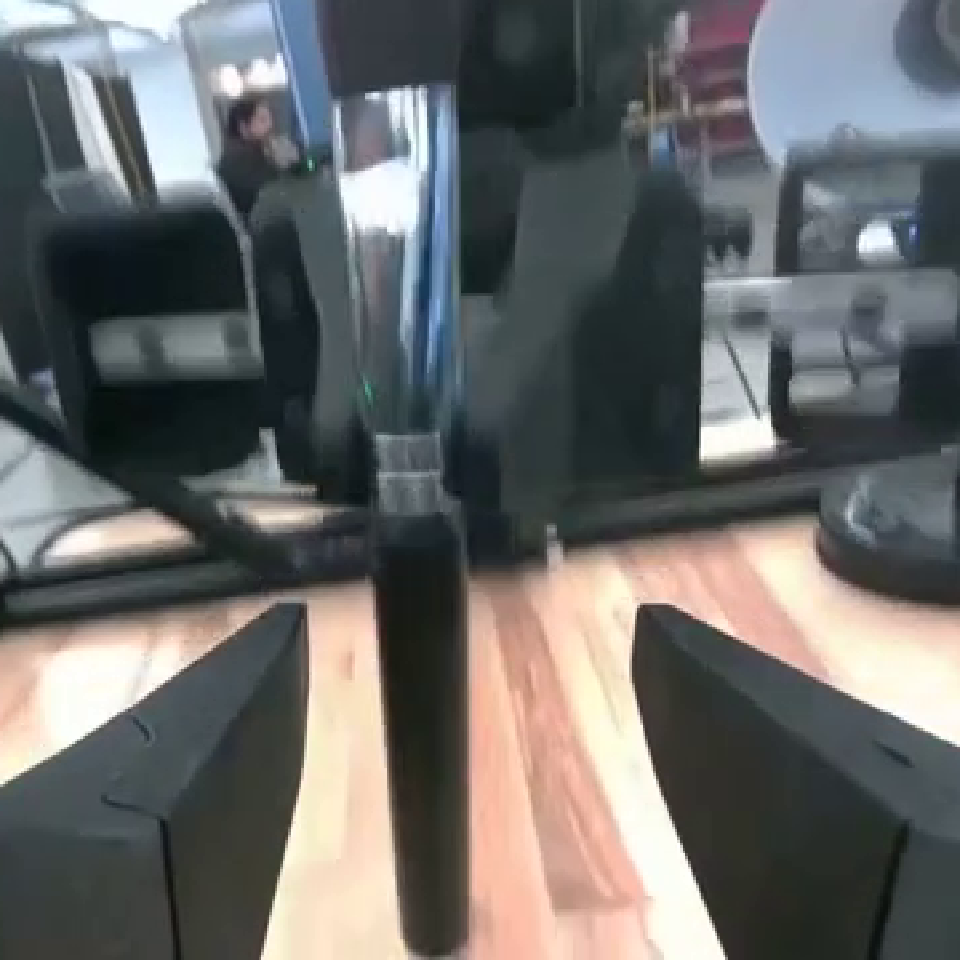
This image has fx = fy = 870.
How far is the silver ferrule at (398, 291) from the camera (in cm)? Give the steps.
True span ≈ 3.5 cm
Edge pixels: (396, 89), (401, 433)
Span in the image = sqrt((401 - 396)^2 + (433 - 89)^2) = 344 px
Distance = focal length * true span / span in the image = 870 * 3.5 / 344 = 8.9 cm
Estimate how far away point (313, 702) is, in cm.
49.1
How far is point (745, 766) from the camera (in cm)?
7.9
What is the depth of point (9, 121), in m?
3.31
